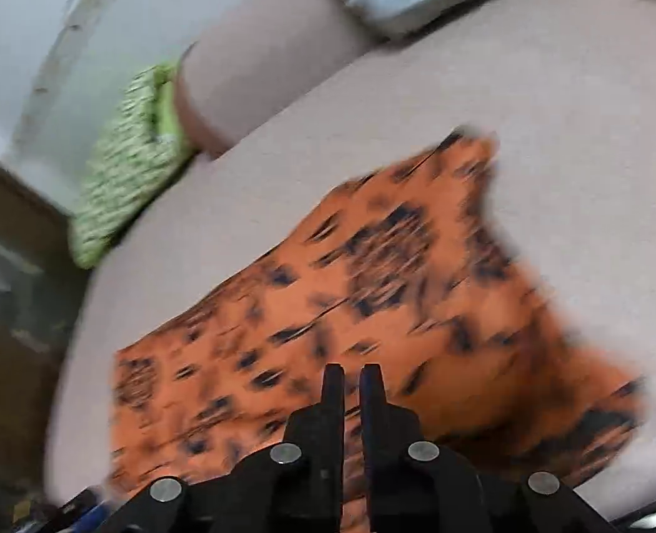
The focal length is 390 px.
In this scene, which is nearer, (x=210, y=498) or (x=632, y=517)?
(x=210, y=498)

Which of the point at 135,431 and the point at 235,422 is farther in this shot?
the point at 135,431

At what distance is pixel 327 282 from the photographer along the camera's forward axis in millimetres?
283

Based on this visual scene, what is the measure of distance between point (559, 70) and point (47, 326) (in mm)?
1522

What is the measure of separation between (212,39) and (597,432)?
2.728ft

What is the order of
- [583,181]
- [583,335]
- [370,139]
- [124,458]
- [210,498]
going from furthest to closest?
[370,139]
[124,458]
[583,181]
[583,335]
[210,498]

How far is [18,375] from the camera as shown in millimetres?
988

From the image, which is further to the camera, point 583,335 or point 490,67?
point 490,67

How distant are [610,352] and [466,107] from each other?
27.4 centimetres

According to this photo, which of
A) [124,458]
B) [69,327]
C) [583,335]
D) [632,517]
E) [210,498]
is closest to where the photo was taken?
[210,498]

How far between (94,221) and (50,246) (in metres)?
0.536

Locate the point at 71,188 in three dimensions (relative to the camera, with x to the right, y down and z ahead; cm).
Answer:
(-98.6, -30.5, 122.9)

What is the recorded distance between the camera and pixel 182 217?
0.739 m

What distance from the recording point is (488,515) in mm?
52

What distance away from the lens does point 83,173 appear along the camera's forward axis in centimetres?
117.4

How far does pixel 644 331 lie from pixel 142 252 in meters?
0.887

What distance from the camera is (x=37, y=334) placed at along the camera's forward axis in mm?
1072

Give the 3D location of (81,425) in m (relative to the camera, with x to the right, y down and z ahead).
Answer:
(-0.503, 0.316, 0.619)

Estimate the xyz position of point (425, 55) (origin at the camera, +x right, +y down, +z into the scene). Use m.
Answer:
(0.129, -0.287, 0.457)

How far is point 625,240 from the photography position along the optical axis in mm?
186

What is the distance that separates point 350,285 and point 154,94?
78.1 centimetres

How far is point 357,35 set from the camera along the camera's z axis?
22.86 inches

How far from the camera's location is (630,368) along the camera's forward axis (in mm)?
153
